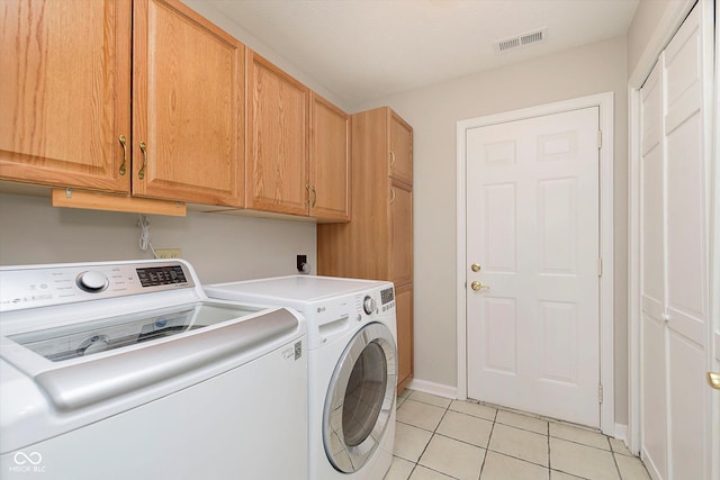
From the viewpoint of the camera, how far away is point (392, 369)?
62.5 inches

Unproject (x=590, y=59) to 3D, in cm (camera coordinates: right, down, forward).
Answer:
(147, -116, 198)

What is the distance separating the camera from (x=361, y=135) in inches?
88.0

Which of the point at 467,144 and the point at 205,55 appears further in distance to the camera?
the point at 467,144

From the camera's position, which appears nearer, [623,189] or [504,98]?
[623,189]

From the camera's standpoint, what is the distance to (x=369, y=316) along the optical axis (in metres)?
1.42

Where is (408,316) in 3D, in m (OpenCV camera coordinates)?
(0.39, 0.61, 2.45)

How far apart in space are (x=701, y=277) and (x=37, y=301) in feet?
6.91

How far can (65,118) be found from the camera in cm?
90

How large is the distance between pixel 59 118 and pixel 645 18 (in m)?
2.52

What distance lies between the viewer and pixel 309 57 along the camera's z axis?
214cm

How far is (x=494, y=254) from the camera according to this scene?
2.26 meters

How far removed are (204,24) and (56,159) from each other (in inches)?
31.0

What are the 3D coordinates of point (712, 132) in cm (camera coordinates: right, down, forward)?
(116, -35, 101)

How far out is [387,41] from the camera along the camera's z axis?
6.41ft

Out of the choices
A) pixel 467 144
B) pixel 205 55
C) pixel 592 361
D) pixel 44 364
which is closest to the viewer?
pixel 44 364

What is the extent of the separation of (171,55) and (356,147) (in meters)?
1.28

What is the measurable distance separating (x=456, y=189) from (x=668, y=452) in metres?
1.78

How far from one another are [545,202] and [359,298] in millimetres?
1544

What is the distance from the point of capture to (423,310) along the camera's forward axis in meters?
2.50

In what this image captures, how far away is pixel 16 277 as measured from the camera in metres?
0.88

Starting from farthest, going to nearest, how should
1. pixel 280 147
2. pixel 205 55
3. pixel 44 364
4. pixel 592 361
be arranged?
pixel 592 361 → pixel 280 147 → pixel 205 55 → pixel 44 364

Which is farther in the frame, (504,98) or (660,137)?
(504,98)
